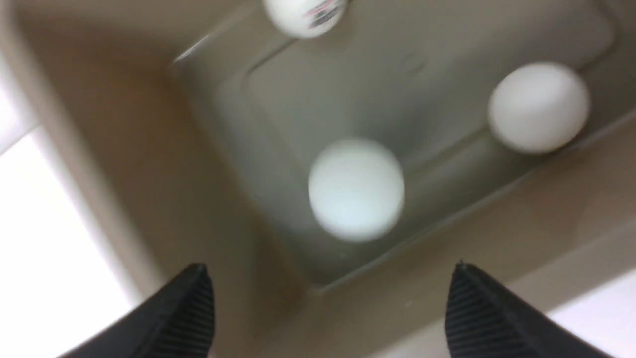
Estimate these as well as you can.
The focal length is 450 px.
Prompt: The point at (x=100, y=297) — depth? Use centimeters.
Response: 28.8 cm

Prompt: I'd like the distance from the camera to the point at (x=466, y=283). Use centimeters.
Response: 10.3 cm

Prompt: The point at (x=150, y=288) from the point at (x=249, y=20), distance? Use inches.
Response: 6.3 in

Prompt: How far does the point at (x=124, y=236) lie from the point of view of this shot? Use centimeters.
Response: 18.3 cm

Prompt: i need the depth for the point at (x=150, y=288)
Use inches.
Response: 7.1 in

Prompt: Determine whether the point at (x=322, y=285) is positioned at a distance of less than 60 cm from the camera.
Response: Yes

